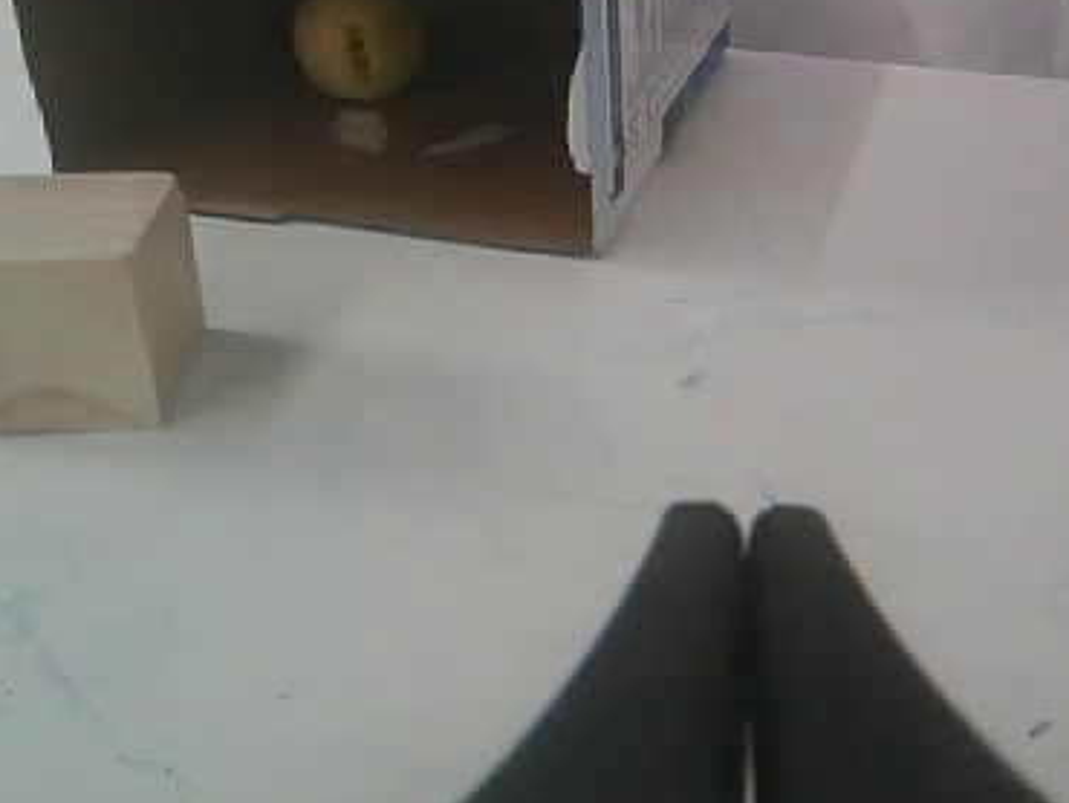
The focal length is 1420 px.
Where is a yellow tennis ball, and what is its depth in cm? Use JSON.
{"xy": [351, 30], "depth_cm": 65.3}
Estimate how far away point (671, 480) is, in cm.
44.0
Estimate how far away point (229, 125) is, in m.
0.653
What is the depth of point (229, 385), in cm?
48.2
